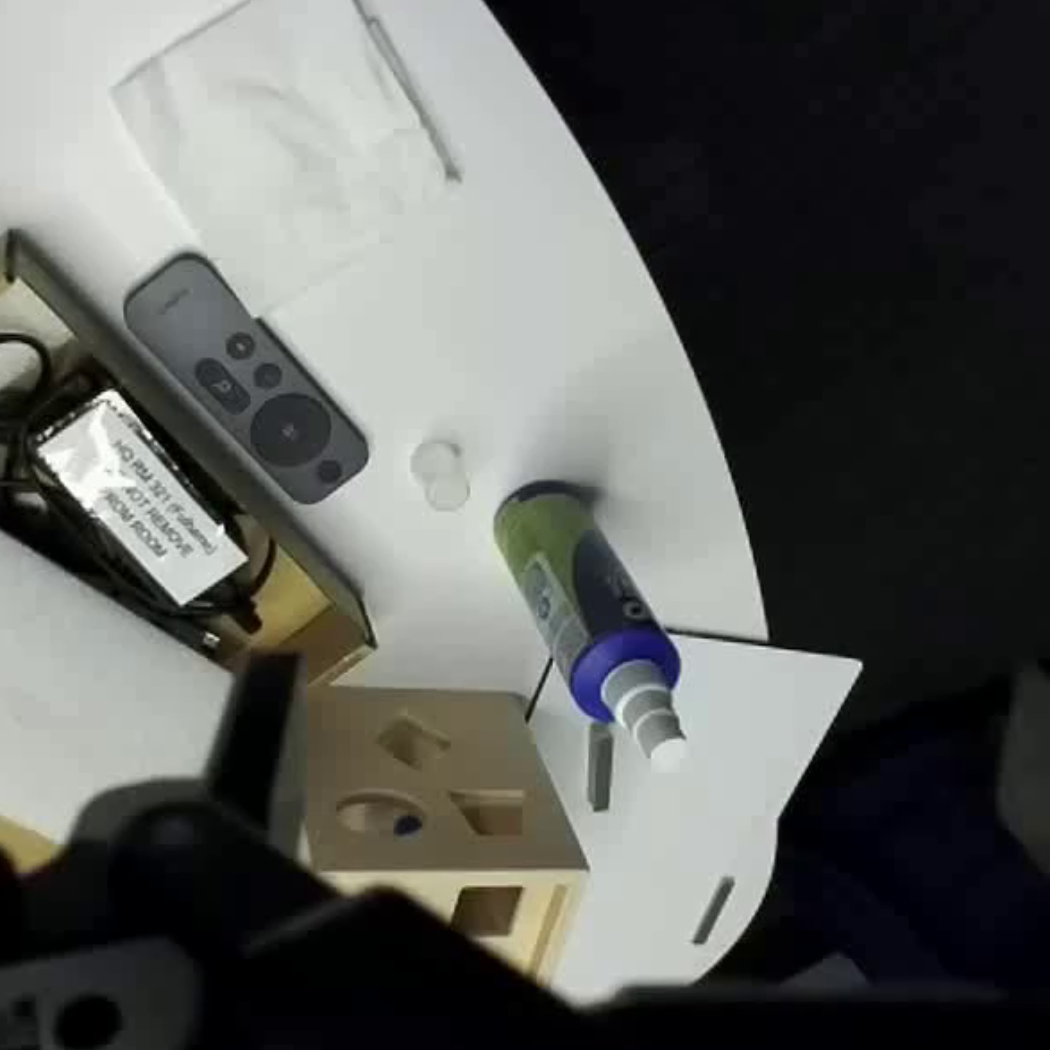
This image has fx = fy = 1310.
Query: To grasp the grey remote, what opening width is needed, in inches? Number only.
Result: 1.9
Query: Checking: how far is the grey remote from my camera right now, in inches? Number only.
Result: 23.6
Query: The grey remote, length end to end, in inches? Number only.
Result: 5.4
